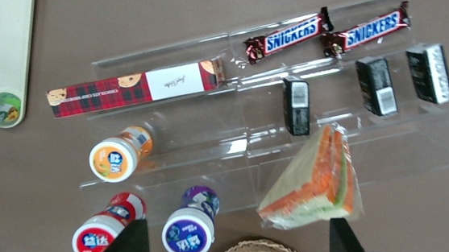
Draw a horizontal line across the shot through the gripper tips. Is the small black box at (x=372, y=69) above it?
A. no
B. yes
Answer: B
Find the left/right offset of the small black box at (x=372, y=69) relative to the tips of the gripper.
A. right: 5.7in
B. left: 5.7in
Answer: A
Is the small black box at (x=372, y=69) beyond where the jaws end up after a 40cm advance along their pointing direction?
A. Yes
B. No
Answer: B
